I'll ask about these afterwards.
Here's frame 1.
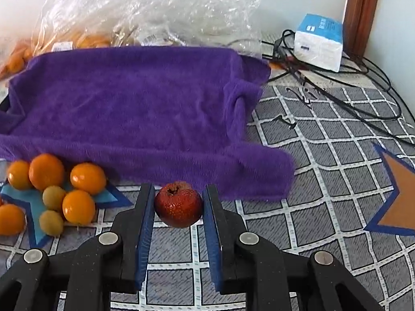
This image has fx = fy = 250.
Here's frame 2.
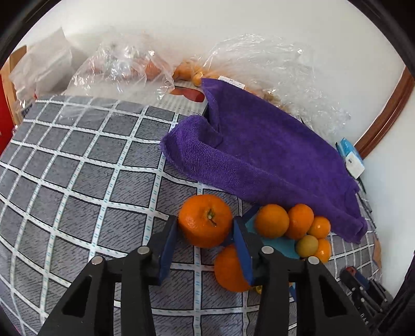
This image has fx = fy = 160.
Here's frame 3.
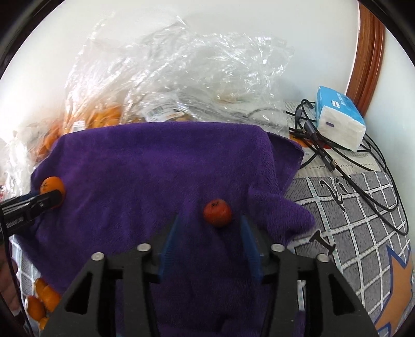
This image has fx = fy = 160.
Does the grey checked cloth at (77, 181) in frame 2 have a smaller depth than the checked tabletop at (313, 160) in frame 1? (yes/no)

Yes.

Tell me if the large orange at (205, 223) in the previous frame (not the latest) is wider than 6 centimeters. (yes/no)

No.

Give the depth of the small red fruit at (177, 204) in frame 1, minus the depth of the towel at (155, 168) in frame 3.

-6.9 centimeters.

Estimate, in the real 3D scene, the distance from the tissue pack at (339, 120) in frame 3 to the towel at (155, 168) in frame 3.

27.6 centimeters.

